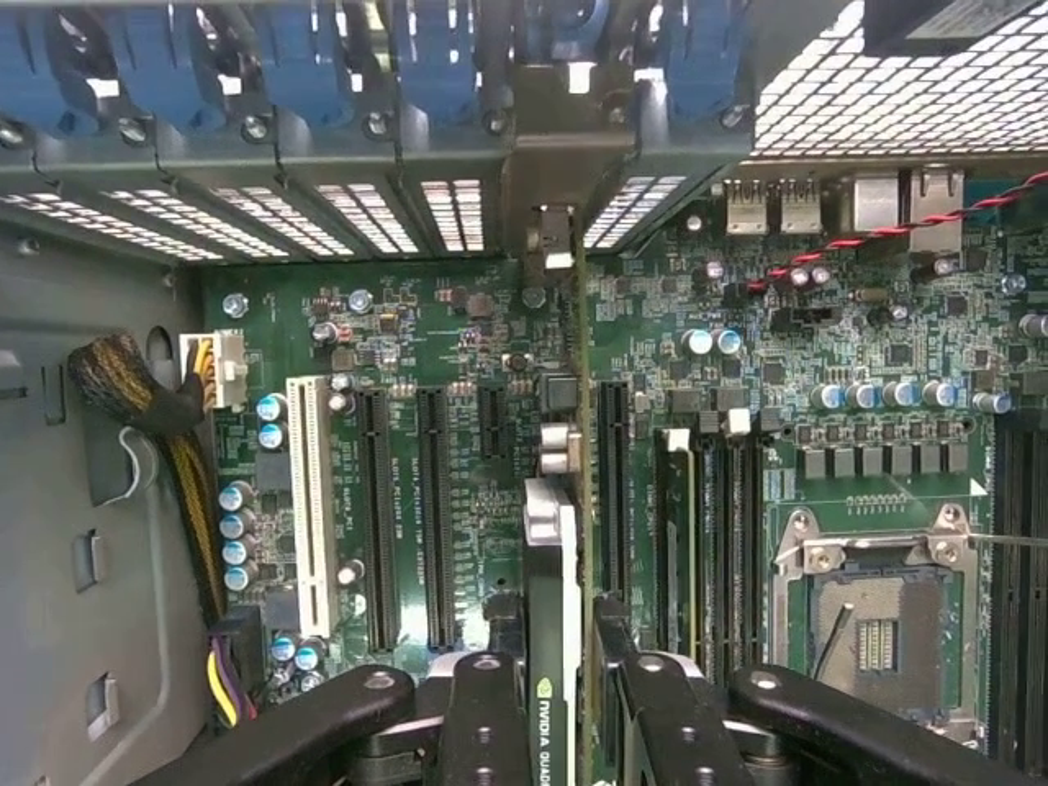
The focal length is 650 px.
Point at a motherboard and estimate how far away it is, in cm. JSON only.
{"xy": [788, 441], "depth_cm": 22.7}
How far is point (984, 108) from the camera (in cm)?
14.9
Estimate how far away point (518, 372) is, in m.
0.222
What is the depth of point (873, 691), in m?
0.233
